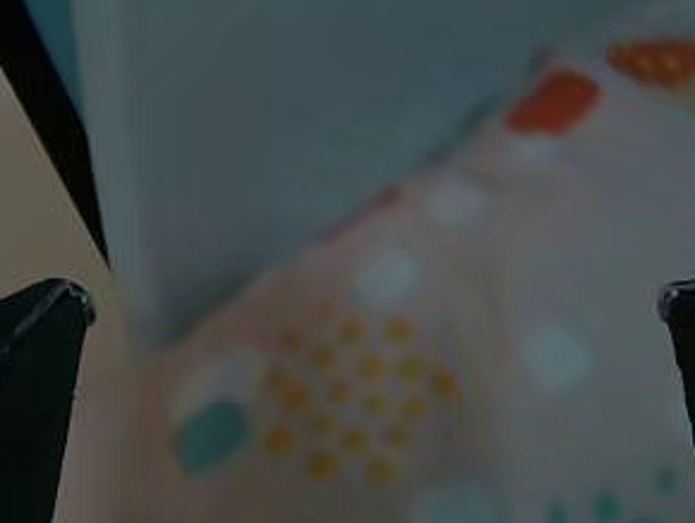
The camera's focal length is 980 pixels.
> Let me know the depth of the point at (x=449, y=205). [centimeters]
I'd estimate 31.2 centimeters.
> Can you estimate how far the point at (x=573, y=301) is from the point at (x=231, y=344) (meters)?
About 0.104 meters, straight-line.
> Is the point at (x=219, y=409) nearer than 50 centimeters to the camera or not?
yes
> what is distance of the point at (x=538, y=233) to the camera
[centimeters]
About 29.8 centimeters.
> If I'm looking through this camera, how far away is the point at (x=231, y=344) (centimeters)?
That's 30.4 centimeters.
